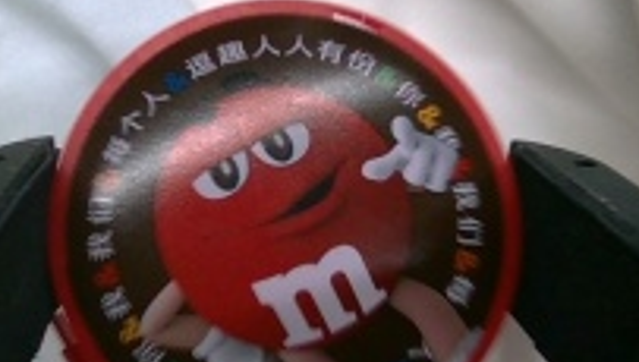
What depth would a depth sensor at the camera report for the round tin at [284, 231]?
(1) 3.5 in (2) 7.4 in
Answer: 1
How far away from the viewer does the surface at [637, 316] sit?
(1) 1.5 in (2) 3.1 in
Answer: 2
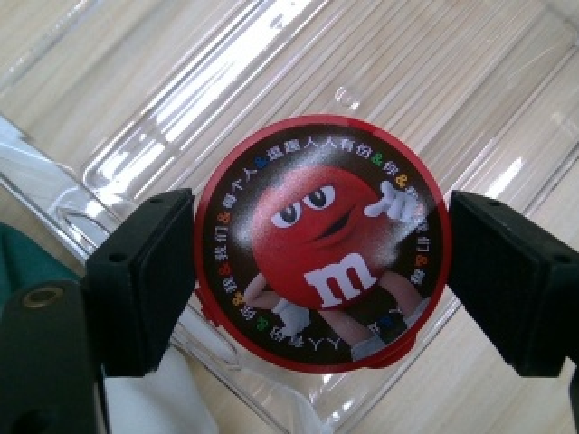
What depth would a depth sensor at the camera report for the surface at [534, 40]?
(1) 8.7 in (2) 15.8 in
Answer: 1
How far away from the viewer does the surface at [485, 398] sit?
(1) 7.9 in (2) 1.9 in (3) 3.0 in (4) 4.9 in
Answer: 1
